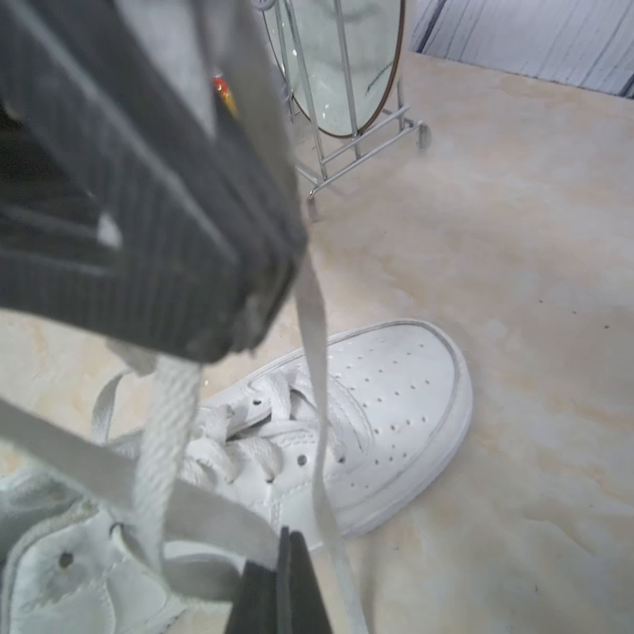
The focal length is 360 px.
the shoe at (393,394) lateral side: right
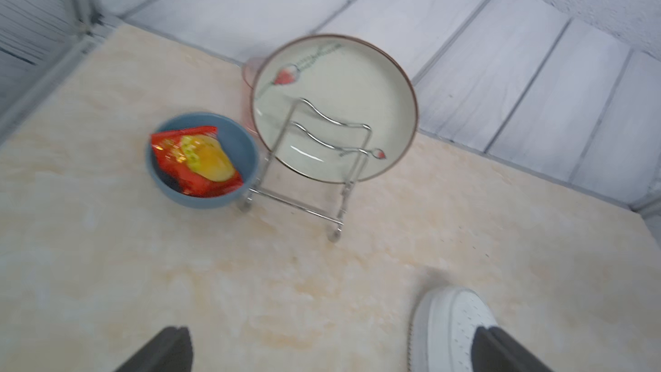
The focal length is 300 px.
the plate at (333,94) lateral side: right
